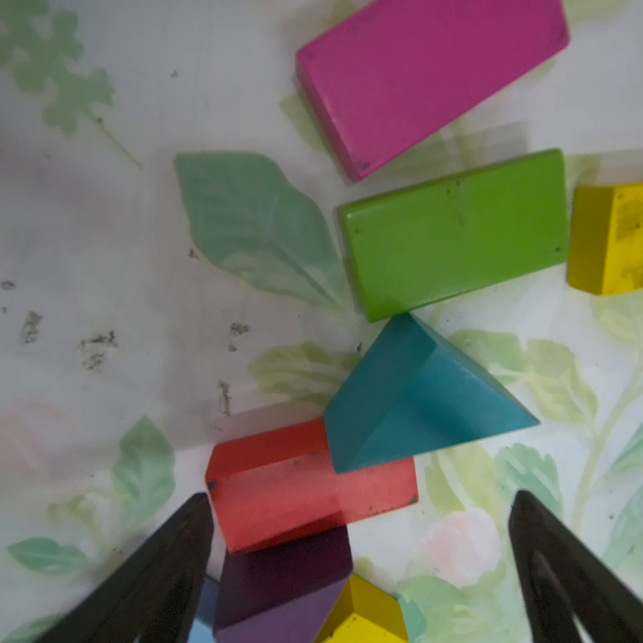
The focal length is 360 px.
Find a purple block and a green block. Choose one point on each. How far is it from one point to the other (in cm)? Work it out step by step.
Purple block: at (280, 584), depth ~ 10.1 cm
Green block: at (455, 233), depth ~ 9.5 cm
Offset in the image plane ~ 10.3 cm
Depth offset = 10.1 - 9.5 = 0.6 cm
Straight-line distance = sqrt(offset in the image plane**2 + depth offset**2) = sqrt(10.3**2 + 0.6**2) = 10.3 cm
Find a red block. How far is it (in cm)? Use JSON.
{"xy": [274, 495], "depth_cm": 10.3}
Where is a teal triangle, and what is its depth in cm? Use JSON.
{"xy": [419, 395], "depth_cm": 8.8}
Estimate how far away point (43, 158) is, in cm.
8.6
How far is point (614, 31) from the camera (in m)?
0.102
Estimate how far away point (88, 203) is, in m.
0.090
